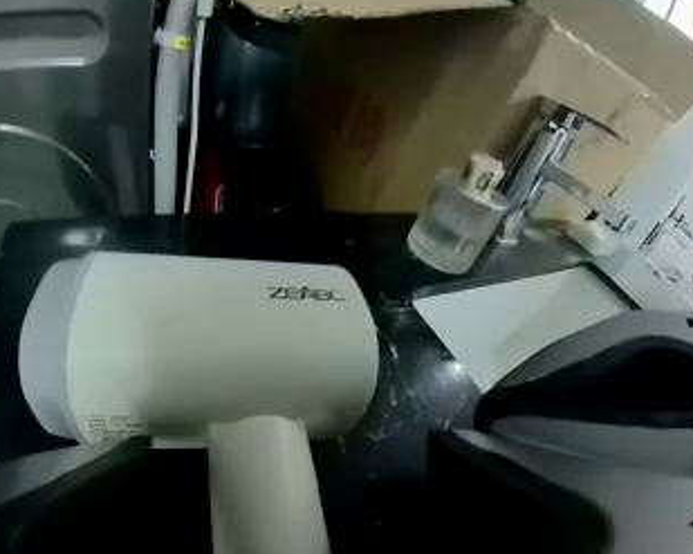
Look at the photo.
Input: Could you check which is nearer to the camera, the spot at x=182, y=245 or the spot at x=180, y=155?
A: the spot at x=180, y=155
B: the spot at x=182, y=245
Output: B
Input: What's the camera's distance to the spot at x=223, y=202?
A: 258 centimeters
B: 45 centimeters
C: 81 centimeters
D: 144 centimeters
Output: C
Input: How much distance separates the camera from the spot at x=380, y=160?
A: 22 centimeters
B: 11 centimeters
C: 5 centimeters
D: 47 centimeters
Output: D
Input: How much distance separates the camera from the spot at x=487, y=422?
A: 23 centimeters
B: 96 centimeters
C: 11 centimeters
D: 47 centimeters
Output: C
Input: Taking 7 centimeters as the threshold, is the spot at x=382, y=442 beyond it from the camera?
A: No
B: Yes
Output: B
